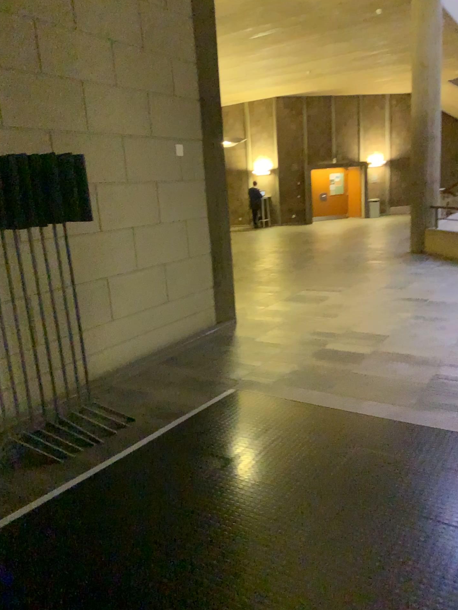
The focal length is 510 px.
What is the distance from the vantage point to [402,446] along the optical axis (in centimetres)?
289

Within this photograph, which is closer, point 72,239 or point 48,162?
point 48,162

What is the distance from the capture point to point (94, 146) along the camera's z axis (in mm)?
4234

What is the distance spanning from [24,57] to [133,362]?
103 inches

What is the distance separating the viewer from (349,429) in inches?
123

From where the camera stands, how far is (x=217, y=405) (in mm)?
3645

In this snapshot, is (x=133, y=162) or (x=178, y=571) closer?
(x=178, y=571)

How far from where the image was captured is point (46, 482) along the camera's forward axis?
9.26 feet

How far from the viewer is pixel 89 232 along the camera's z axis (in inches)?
168

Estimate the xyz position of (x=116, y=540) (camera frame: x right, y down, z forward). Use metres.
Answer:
(-0.48, 0.99, 2.16)

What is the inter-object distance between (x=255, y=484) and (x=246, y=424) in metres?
0.73

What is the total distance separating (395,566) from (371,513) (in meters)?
0.34

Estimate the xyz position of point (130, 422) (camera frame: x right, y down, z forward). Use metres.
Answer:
(-0.68, 0.81, 3.53)

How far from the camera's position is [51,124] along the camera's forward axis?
12.6 feet

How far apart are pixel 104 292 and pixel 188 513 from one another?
2.53m

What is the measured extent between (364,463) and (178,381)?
6.21 feet

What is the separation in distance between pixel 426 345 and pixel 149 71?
3618mm

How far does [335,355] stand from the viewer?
15.0 feet

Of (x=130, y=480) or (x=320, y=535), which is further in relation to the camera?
(x=130, y=480)

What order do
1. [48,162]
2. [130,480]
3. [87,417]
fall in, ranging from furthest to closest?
[87,417]
[48,162]
[130,480]

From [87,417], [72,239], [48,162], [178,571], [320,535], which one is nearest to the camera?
[178,571]

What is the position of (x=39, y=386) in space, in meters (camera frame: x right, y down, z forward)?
(-1.24, 0.53, 3.33)

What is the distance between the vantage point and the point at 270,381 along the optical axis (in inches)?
160
